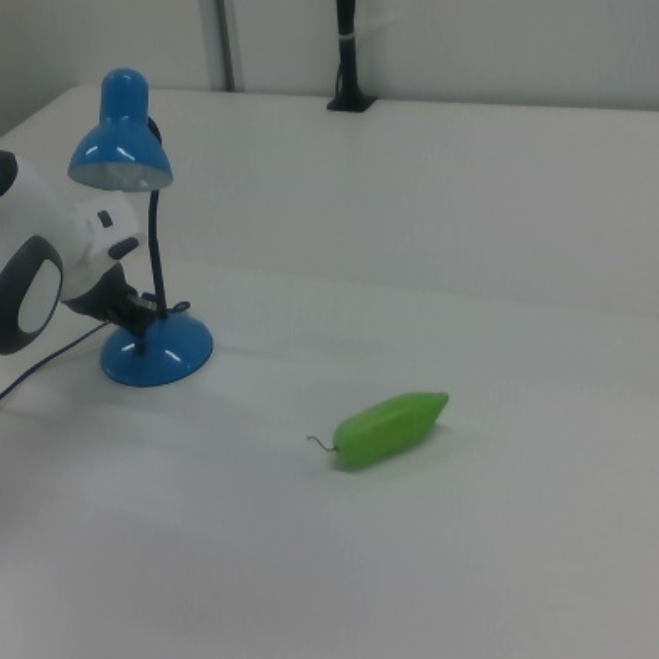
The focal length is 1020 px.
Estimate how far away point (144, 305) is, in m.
1.116
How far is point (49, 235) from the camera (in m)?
0.953
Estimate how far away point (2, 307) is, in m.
0.903
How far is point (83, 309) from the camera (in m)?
1.081
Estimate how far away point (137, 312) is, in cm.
117.0
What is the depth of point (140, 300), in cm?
111.7
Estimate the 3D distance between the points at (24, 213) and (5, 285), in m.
0.068
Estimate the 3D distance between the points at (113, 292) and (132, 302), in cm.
3.4
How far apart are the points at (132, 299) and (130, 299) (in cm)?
0.3
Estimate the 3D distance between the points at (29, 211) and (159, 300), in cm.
23.9
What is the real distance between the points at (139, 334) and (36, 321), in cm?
27.7
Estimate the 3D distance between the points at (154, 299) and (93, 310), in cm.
7.3
